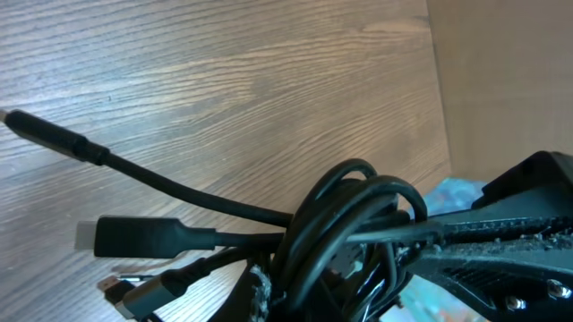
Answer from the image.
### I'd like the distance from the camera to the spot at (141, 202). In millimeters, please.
~365mm

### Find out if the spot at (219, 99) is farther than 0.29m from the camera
Yes

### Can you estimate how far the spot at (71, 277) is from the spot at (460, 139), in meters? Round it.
~0.86m

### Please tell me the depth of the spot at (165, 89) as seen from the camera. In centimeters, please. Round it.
~37cm

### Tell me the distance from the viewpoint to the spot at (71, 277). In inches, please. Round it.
~13in

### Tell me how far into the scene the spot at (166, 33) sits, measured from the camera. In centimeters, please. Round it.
~37cm

